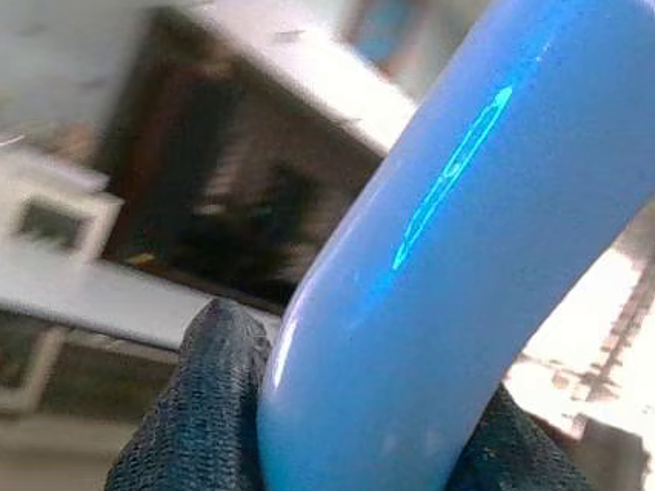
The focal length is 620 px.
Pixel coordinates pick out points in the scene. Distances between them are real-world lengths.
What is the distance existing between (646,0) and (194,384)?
0.201ft

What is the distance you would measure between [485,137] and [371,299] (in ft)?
0.07

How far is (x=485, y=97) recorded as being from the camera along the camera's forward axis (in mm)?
67

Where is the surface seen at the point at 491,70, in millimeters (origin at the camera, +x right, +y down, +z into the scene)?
(17, -18, 68)

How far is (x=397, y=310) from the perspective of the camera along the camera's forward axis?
64mm

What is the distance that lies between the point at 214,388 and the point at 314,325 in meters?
0.01

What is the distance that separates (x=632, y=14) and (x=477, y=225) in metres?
0.03

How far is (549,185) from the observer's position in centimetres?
6.5

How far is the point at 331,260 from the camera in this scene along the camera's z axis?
0.07m

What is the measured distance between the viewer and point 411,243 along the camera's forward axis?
0.07m

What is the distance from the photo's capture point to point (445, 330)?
0.208 feet

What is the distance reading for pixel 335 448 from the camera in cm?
6.2

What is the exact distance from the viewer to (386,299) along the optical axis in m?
0.06

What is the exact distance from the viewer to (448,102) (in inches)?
2.75

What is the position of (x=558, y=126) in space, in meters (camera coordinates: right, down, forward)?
(0.023, -0.012, 0.065)

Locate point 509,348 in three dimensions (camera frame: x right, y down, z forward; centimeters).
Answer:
(1.9, 1.1, 6.7)
